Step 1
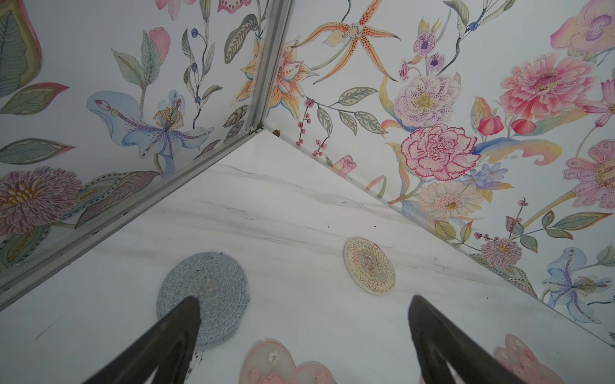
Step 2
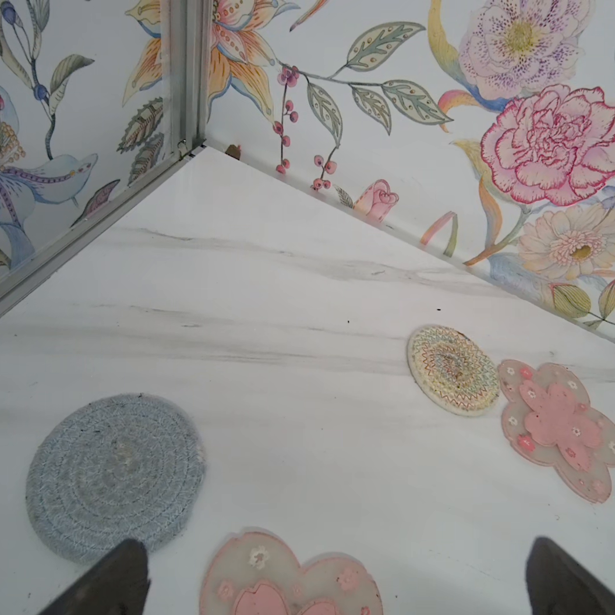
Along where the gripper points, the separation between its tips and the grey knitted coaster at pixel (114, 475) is 13.9 cm.
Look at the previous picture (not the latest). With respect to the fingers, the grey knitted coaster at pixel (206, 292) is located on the left.
